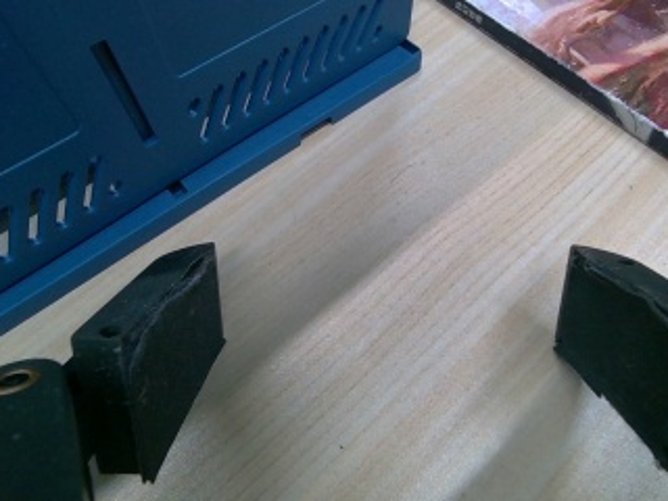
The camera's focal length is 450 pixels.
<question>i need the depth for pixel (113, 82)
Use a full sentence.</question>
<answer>From the lens, pixel (113, 82) is about 89 millimetres away.</answer>
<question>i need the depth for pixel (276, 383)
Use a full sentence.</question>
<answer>From the lens, pixel (276, 383) is about 97 millimetres away.</answer>
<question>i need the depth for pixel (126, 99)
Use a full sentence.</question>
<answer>From the lens, pixel (126, 99) is about 93 millimetres away.</answer>
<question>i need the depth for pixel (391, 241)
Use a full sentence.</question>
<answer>From the lens, pixel (391, 241) is about 113 millimetres away.</answer>
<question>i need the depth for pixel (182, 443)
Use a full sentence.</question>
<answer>From the lens, pixel (182, 443) is about 92 millimetres away.</answer>
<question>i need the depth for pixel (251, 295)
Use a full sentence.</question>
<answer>From the lens, pixel (251, 295) is about 107 millimetres away.</answer>
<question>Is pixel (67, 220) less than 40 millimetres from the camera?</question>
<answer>No</answer>
